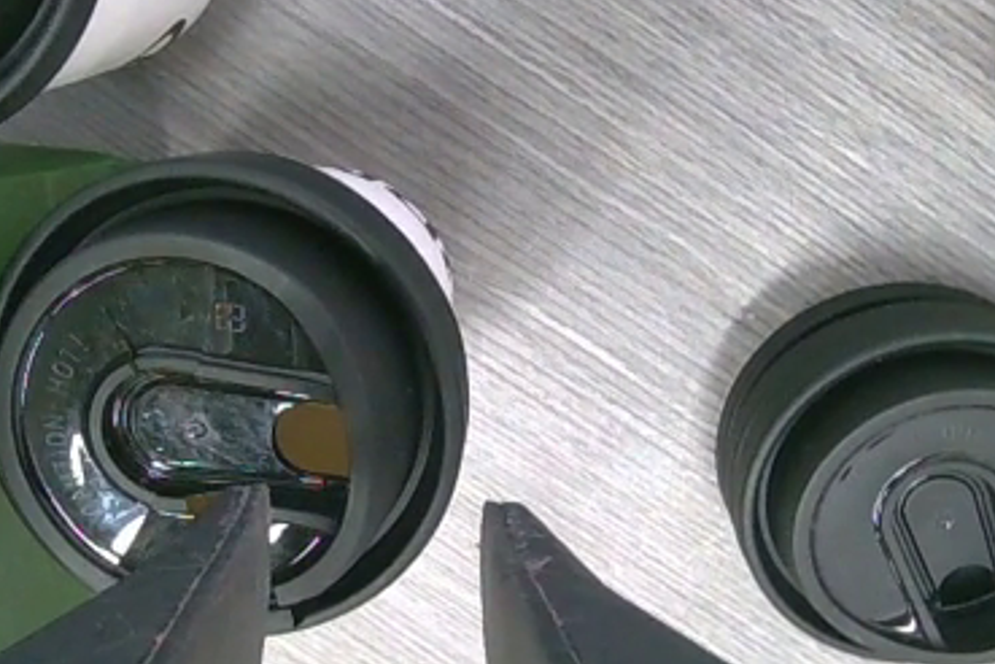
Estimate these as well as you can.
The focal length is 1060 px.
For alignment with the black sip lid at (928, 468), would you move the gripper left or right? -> With respect to the fingers, the black sip lid at (928, 468) is located on the right.
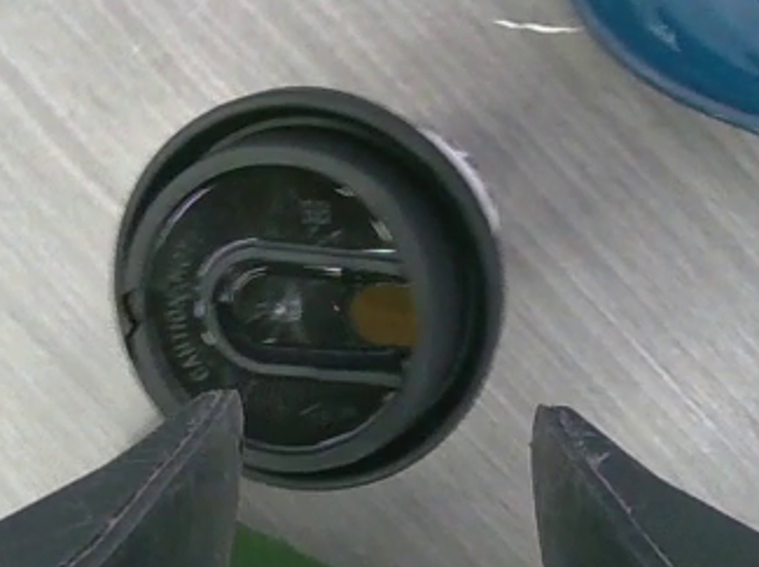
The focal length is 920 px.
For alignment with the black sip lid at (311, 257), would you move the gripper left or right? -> With respect to the fingers, the black sip lid at (311, 257) is located on the left.
